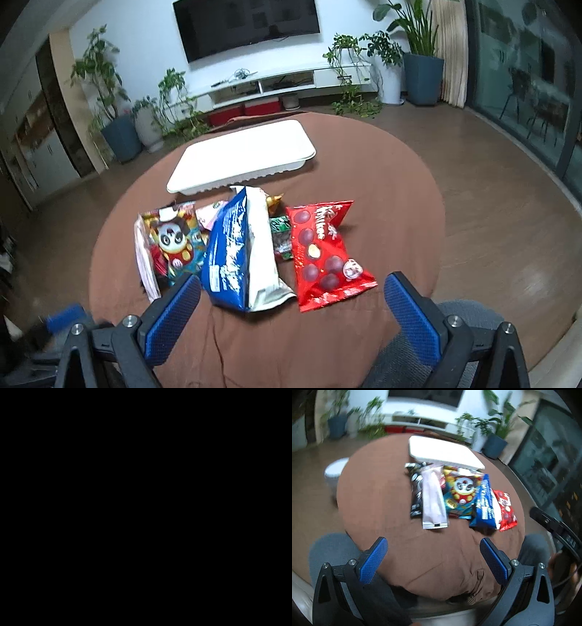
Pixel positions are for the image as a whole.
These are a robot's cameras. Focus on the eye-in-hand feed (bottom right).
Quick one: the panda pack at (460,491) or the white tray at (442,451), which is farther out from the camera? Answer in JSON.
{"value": "white tray"}
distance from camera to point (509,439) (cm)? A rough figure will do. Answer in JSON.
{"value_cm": 176}
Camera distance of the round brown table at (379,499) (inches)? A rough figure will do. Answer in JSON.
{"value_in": 9}
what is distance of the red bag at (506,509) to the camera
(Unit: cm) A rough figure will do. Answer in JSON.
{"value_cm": 25}
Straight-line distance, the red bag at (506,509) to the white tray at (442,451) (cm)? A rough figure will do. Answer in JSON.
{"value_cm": 34}
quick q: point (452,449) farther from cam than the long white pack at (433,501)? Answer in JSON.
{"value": true}
